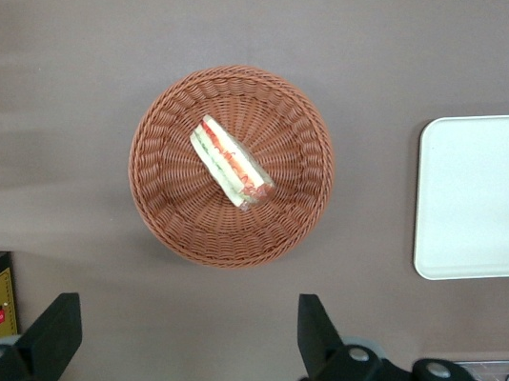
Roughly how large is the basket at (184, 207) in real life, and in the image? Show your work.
Physical size ~ 29.0 cm
Edges: (129, 166), (333, 166)
Size in the image = 333 - 129 = 204 px
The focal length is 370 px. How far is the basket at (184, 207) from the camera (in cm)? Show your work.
Depth = focal length * physical size / size in the image = 370 * 29.0 / 204 = 52.6 cm
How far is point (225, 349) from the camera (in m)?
0.636
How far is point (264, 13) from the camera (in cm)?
54.2
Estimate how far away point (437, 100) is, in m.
0.565
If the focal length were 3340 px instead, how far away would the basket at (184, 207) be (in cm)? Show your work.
Depth = focal length * physical size / size in the image = 3340 * 29.0 / 204 = 474.8 cm
